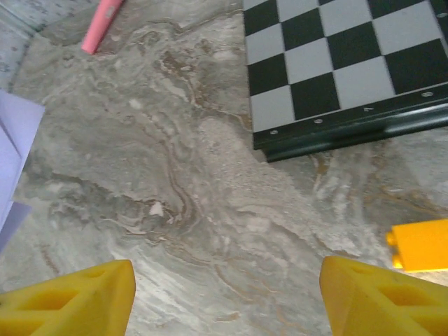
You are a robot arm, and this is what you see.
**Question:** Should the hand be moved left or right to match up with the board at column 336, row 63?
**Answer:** Right.

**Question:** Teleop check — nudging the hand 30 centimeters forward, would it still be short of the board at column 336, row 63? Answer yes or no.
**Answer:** No.

